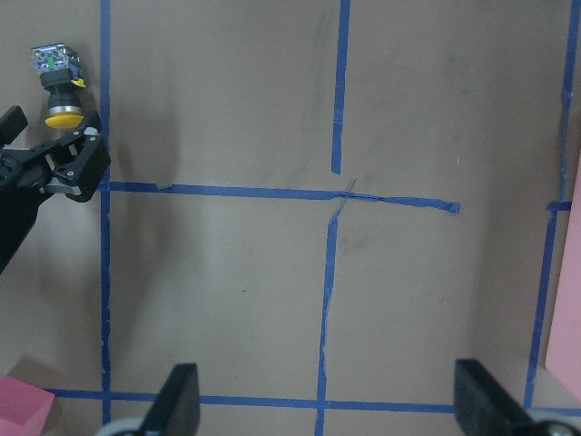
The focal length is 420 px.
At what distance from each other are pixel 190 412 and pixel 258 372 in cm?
35.6

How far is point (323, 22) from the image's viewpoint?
42.4cm

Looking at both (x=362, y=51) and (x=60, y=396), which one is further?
(x=60, y=396)

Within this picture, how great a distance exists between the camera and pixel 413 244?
1.494ft

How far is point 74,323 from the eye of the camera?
465mm

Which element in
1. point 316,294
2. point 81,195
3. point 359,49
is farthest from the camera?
point 316,294

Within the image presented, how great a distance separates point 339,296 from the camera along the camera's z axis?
462 millimetres

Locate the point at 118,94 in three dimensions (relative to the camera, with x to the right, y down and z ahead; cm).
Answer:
(-17.8, -12.9, 43.3)

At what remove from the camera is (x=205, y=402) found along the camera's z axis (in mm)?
478

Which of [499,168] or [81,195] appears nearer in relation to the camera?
[81,195]

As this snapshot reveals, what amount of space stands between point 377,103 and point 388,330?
0.807 ft

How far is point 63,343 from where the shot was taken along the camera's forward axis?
1.535ft

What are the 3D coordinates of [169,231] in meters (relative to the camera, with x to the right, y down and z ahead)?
(-0.131, 0.013, 0.452)

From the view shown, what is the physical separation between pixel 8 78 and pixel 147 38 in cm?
15.1

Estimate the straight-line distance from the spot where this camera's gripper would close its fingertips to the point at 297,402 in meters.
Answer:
0.351

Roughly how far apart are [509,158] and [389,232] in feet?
0.482

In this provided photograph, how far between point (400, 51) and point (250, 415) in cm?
42.8

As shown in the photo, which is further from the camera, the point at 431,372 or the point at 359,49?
the point at 431,372

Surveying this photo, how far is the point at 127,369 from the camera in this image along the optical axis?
0.472 m

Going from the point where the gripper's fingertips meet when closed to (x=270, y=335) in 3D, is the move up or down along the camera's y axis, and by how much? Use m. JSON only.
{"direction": "down", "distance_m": 0.071}

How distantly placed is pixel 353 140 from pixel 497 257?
0.665ft

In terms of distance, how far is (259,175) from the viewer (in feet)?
1.458

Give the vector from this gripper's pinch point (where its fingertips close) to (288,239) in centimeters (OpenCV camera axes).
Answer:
(-1.6, -3.6, 29.3)

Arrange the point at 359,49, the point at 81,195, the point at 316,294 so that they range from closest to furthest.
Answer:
the point at 81,195
the point at 359,49
the point at 316,294

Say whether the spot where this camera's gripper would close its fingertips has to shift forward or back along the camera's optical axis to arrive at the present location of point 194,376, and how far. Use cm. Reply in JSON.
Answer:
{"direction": "back", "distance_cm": 1.8}

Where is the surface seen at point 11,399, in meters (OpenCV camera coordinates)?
(-0.296, 0.190, 0.442)

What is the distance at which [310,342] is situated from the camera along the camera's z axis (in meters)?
0.469
